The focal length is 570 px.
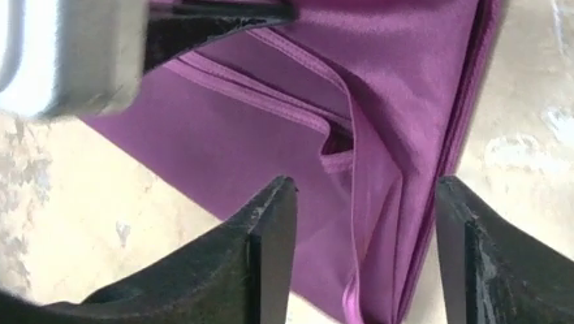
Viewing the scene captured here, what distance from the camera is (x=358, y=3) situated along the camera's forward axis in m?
0.247

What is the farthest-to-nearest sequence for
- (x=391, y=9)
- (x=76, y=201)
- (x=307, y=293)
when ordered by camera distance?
(x=76, y=201) → (x=307, y=293) → (x=391, y=9)

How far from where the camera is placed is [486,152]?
22.0 cm

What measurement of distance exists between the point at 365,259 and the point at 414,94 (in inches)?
2.94

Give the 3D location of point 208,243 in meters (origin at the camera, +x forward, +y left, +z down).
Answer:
(0.101, 0.013, 0.014)

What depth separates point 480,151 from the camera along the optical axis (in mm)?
222

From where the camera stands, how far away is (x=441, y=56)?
223mm

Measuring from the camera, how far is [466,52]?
0.710 ft

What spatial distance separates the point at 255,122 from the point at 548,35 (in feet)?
0.514

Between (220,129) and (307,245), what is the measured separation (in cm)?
8.4

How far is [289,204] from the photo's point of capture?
137mm

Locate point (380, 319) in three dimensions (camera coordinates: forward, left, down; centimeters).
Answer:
(25.4, -4.2, 7.0)

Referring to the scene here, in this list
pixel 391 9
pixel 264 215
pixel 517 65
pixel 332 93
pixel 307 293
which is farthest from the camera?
pixel 307 293

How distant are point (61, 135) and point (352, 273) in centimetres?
27.9

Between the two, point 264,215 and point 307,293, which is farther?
point 307,293

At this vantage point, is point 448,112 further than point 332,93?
No

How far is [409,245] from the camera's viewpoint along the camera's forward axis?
24.3cm

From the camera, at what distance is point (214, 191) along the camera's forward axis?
1.075 ft

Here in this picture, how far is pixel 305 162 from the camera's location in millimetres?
282

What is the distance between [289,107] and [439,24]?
90 mm

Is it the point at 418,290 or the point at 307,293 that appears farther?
the point at 307,293

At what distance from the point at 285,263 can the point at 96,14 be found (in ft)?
0.223

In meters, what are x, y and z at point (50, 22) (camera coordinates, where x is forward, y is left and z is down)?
(0.116, 0.046, -0.027)
